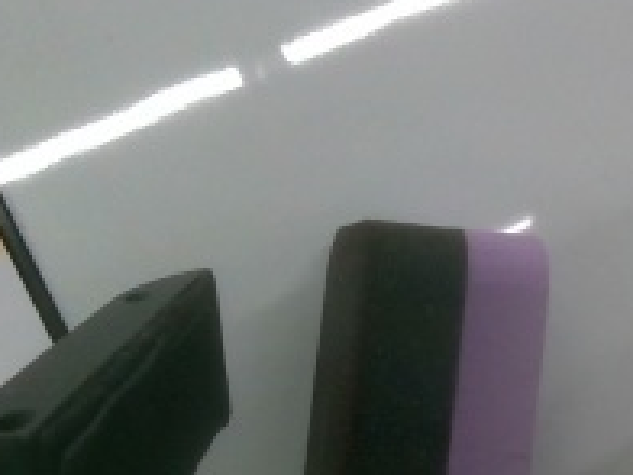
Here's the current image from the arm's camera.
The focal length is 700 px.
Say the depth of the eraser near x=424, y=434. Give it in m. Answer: 0.094 m.
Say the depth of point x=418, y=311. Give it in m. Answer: 0.095 m.
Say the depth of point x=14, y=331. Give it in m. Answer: 0.309 m.
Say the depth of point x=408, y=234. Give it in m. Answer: 0.098 m.
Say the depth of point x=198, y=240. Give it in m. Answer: 0.142 m.
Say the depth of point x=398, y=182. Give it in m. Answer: 0.146 m.
